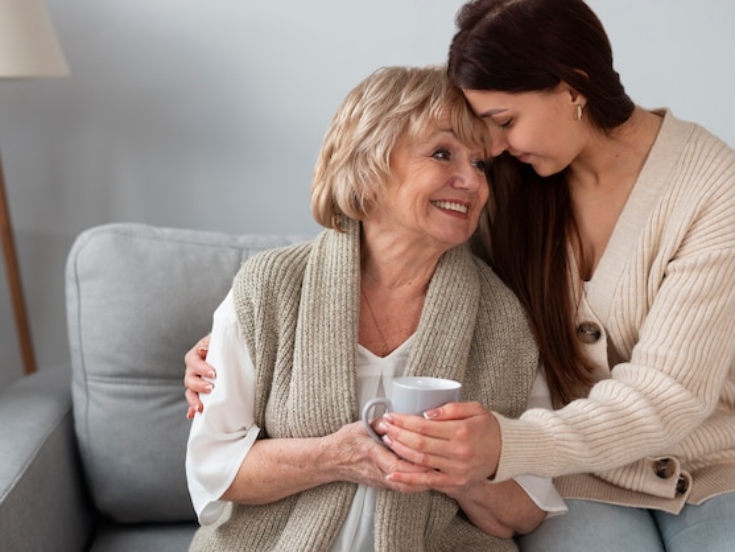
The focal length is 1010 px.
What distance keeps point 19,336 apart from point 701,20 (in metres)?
1.79

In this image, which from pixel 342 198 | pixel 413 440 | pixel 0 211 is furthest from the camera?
pixel 0 211

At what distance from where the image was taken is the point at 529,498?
5.43ft

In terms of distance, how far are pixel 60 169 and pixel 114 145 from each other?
0.16 meters

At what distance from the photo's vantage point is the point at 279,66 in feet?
7.95

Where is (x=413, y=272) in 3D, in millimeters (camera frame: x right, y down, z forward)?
(78, -6, 1708)

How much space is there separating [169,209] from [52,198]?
11.8 inches

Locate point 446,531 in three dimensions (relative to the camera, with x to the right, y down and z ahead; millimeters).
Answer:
(131, 423, 1675)

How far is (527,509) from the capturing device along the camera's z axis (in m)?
1.66

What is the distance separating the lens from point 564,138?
5.42 feet

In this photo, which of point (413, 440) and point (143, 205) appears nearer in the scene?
point (413, 440)

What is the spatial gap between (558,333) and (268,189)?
40.0 inches

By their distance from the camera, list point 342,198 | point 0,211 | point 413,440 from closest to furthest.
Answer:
point 413,440 < point 342,198 < point 0,211

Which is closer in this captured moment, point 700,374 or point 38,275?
point 700,374

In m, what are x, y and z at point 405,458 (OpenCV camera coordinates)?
(0.05, 0.26, 1.45)

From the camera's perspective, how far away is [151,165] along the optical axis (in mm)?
2507

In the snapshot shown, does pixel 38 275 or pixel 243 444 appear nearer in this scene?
pixel 243 444

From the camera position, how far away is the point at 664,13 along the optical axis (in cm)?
234

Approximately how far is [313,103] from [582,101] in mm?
943

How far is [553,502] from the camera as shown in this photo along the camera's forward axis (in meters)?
1.68

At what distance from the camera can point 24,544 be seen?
5.72ft

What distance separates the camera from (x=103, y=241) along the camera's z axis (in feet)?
6.72

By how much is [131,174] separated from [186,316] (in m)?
0.63
